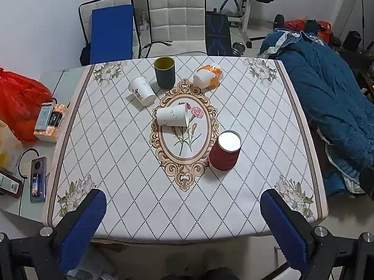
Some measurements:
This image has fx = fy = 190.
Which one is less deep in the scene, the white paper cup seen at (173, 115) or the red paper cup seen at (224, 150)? Looks like the red paper cup.
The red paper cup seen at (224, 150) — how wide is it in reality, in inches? Looks like 2.8 in.
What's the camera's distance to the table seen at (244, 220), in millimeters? Its depth is about 466 mm.
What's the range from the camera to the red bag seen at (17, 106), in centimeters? 51.2 cm, roughly.
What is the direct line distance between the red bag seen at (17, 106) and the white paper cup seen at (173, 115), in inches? Close to 22.6 in.
